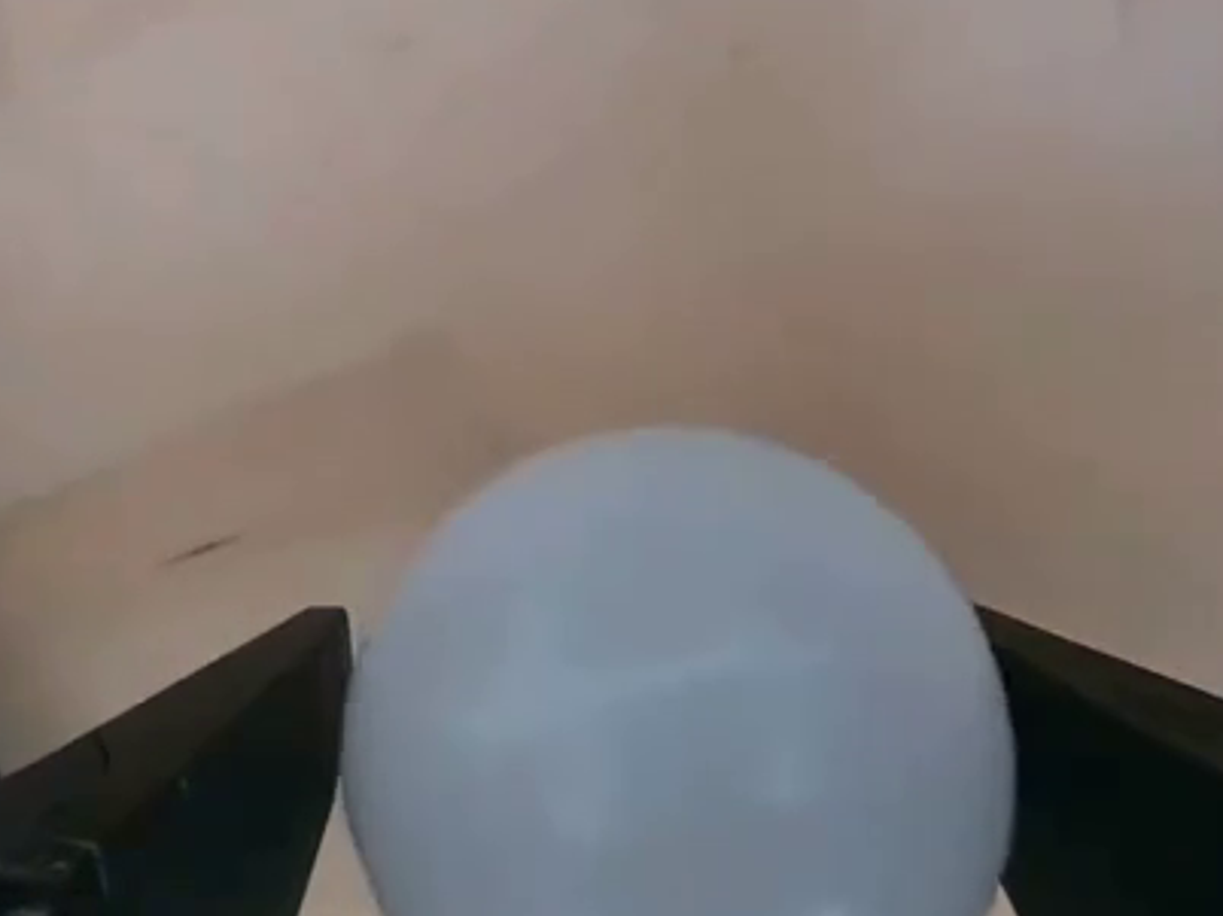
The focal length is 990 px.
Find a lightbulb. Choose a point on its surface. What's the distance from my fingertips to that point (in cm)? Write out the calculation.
Where the fingertips would meet: pixel (634, 653), depth ≈ 11.0 cm
Lightbulb: pixel (679, 756), depth ≈ 7.5 cm
Forward = object depth - fingertip depth = 7.5 - 11.0 = -3.5 cm
Right of the fingertips ≈ 0.0 cm
Down from the fingertips ≈ 0.2 cm
Total distance = √(forward² + right² + down²) = √((-3.5)² + 0.0² + 0.2²) = 3.5 cm
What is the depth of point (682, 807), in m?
0.075
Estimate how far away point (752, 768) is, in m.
0.074
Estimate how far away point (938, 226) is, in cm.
8.1
